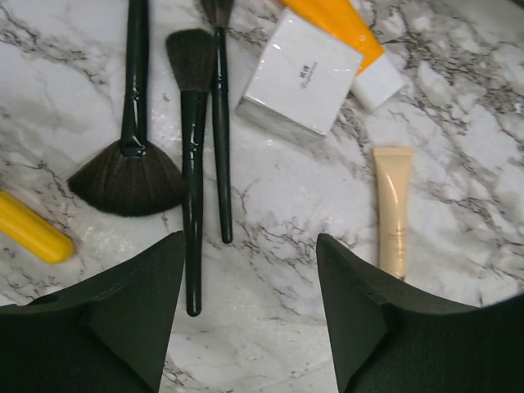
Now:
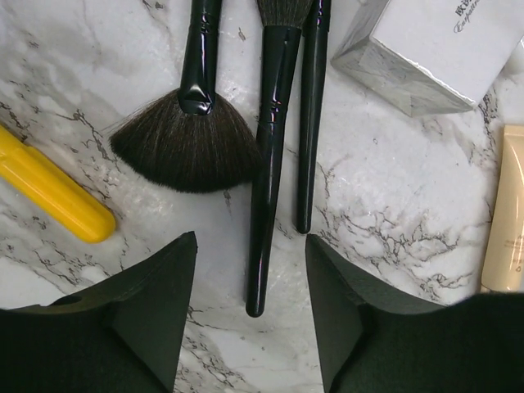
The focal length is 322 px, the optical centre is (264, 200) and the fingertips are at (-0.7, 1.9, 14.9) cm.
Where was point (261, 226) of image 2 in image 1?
[192, 240]
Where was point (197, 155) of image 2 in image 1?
[136, 188]
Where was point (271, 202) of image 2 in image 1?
[197, 220]
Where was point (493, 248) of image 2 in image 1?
[383, 243]
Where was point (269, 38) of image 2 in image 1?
[185, 99]
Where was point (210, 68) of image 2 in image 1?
[142, 123]
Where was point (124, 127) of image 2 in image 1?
[79, 171]
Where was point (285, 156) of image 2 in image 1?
[206, 184]
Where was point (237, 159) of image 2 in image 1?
[167, 188]
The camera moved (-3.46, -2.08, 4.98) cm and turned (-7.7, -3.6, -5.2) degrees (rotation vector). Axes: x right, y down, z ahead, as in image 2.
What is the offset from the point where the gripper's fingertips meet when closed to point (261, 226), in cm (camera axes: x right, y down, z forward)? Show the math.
Same point in image 1: (192, 240)
Lens distortion: small
Corrected for the turn = (192, 240) rotated by (7.7, 3.6, 5.2) degrees = (212, 191)
Parallax in x = 212 - 261 = -49 px
Pixels from centre = 212 - 264 = -52 px
Depth = (focal length * move right - pixels from centre * move ahead) / parallax = (322 * (-3.46) - (-52) * 4.98) / (-49) = (-1114.12 - (-258.96)) / (-49) = -855.16 / (-49) = 17.5 cm
Right of the camera = (x - centre x) * depth / focal length = (261 - 264) * 17.5 / 322 = -0.2 cm
Down from the camera = (y - centre y) * depth / focal length = (226 - 200) * 17.5 / 322 = 1.4 cm
Offset = (right, down, depth) - fingertips = (-0.2, 1.4, 17.5) - (-0.7, 1.9, 14.9) = (0.5, -0.5, 2.6) cm
Would the fingertips close on that exact spot? no
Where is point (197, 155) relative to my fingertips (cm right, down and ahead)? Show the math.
Same point in image 1: (136, 188)
Lens distortion: small
Corrected for the turn = (136, 188) rotated by (7.7, 3.6, 5.2) degrees = (161, 134)
Parallax in x = 161 - 197 = -36 px
Pixels from centre = 161 - 264 = -103 px
Depth = (focal length * move right - pixels from centre * move ahead) / parallax = (322 * (-3.46) - (-103) * 4.98) / (-36) = (-1114.12 - (-512.94)) / (-36) = -601.18 / (-36) = 16.7 cm
Right of the camera = (x - centre x) * depth / focal length = (197 - 264) * 16.7 / 322 = -3.5 cm
Down from the camera = (y - centre y) * depth / focal length = (155 - 200) * 16.7 / 322 = -2.3 cm
Offset = (right, down, depth) - fingertips = (-3.5, -2.3, 16.7) - (-0.7, 1.9, 14.9) = (-2.8, -4.2, 1.8) cm
Would the fingertips close on that exact spot? no
